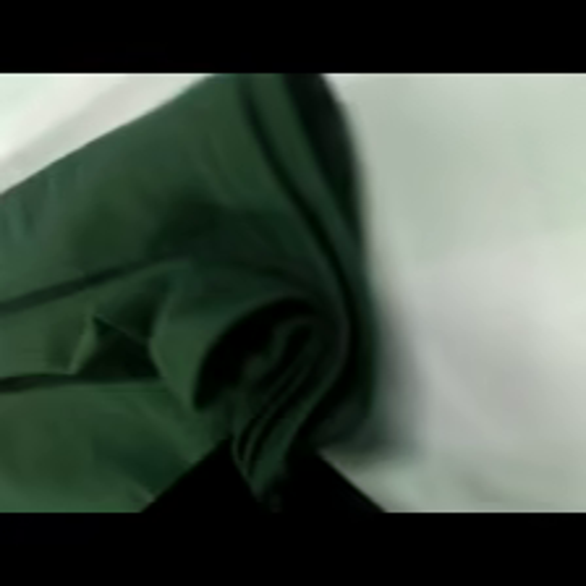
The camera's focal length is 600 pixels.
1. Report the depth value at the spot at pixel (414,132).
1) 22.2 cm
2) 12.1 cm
2
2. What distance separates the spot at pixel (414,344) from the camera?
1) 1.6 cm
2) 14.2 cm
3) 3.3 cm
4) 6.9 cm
2
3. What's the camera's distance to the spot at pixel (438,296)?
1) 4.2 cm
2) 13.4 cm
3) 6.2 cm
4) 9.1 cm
2
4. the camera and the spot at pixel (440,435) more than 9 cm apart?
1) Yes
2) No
1
